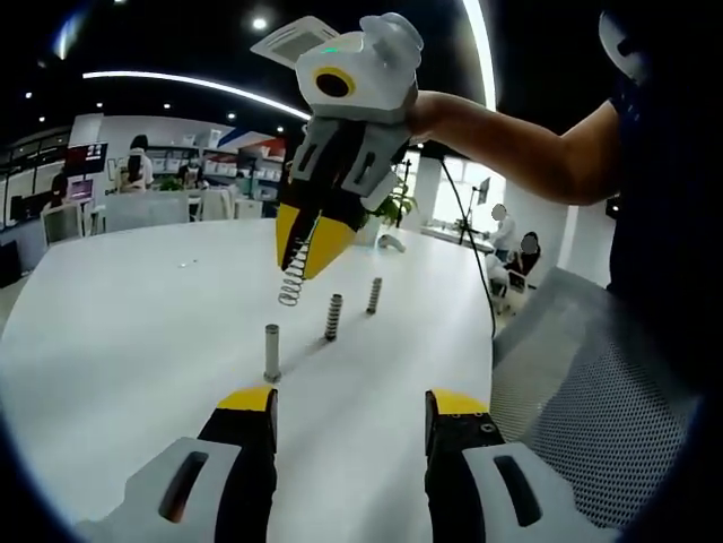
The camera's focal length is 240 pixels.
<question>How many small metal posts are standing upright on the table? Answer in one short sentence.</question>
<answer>There are three posts standing on the table.</answer>
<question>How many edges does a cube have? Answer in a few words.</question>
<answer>Twelve edges</answer>
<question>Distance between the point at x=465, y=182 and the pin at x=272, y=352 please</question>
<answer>roughly 527.2 cm</answer>
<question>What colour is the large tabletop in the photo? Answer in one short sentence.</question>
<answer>The tabletop is white.</answer>
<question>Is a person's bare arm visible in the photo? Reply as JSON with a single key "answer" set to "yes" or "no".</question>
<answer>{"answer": "yes"}</answer>
